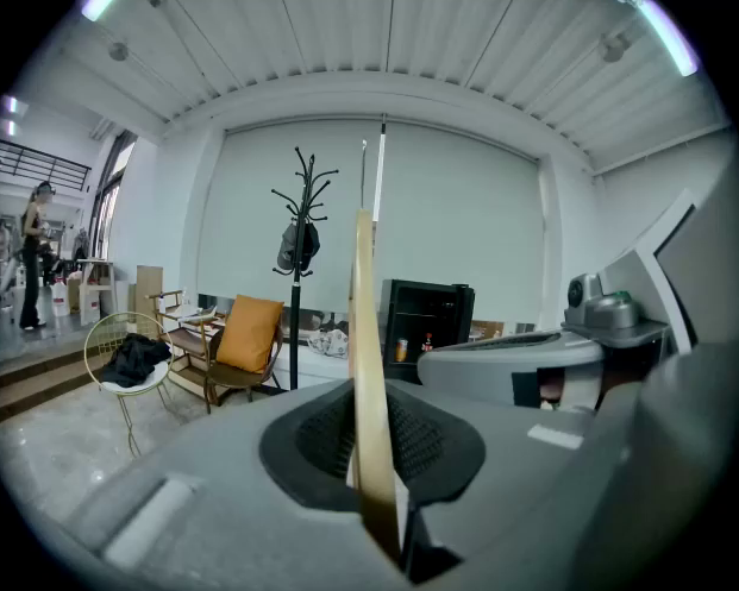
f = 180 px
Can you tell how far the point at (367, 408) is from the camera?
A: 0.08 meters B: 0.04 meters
A

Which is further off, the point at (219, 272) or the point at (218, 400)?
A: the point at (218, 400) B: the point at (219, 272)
B

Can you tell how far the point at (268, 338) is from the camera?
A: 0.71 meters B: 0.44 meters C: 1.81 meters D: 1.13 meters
D

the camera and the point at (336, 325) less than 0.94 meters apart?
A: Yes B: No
B

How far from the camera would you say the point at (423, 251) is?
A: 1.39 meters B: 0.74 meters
A

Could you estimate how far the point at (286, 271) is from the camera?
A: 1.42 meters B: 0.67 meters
A

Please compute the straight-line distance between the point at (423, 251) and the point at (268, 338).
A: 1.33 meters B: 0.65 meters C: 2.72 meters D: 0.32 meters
A

